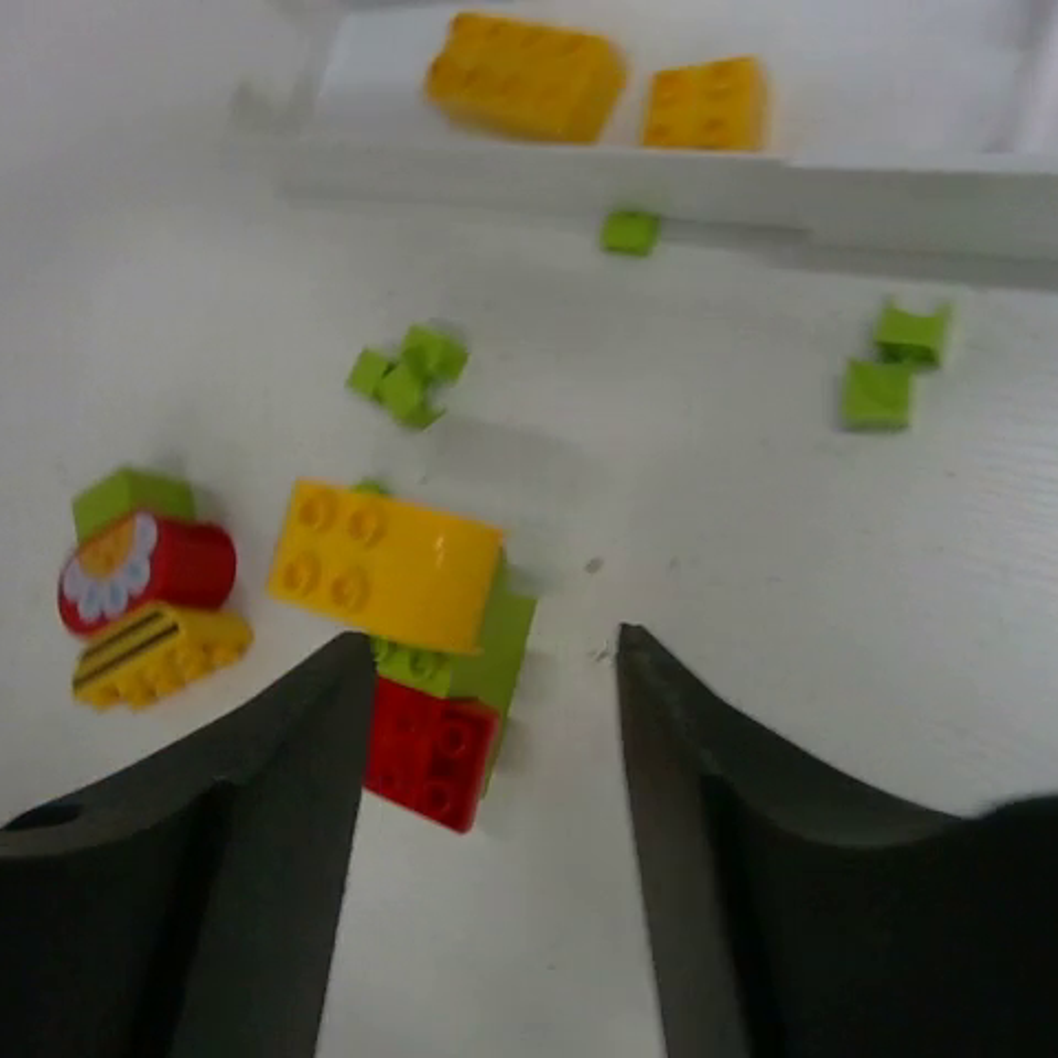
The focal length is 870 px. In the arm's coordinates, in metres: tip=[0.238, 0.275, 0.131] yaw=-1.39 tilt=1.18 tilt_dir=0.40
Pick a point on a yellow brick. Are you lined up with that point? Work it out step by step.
Yellow brick: pixel (516, 78)
Spot straight below the gripper: (690, 688)
Error right in the image ≈ -0.034 m
Error up in the image ≈ 0.188 m
Image right, in the arm's axes = (cos(yaw), sin(yaw)) = (cos(-1.39), sin(-1.39)) = (0.180, -0.984)
Image up, in the arm's axes = (-sin(yaw), cos(yaw)) = (0.984, 0.180)
Move = error right · image right + error up · image up = -0.034 · (0.180, -0.984) + 0.188 · (0.984, 0.180) = (0.179, 0.067) m
Target = tip + move = (0.238, 0.275) + (0.179, 0.067) = (0.417, 0.342) m
Distance to move = √(0.179² + 0.067²) = 0.191 m
Lined up (within 0.02 m)? 0.191 ≥ 0.02, so no
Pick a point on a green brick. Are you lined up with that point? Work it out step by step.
Green brick: pixel (131, 490)
Spot straight below the gripper: (690, 688)
Error right in the image ≈ -0.197 m
Error up in the image ≈ 0.079 m
Image right, in the arm's axes = (cos(yaw), sin(yaw)) = (cos(-1.39), sin(-1.39)) = (0.180, -0.984)
Image up, in the arm's axes = (-sin(yaw), cos(yaw)) = (0.984, 0.180)
Move = error right · image right + error up · image up = -0.197 · (0.180, -0.984) + 0.079 · (0.984, 0.180) = (0.042, 0.208) m
Target = tip + move = (0.238, 0.275) + (0.042, 0.208) = (0.280, 0.483) m
Distance to move = √(0.042² + 0.208²) = 0.212 m
Lined up (within 0.02 m)? 0.212 ≥ 0.02, so no
